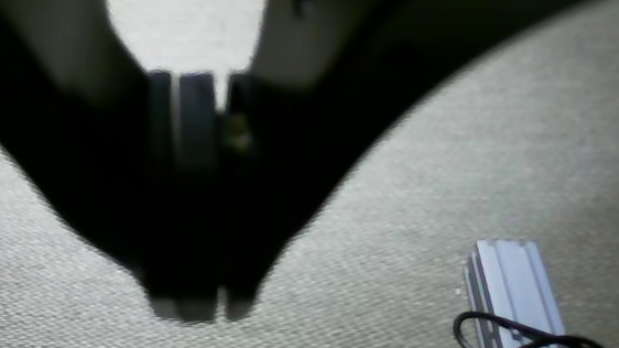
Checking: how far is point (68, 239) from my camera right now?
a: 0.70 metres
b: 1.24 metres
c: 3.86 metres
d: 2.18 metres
a
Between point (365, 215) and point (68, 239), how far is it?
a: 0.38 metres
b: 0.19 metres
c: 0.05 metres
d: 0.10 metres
a
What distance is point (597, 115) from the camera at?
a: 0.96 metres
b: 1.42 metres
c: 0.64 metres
a
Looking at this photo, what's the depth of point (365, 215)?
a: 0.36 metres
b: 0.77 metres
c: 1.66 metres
b
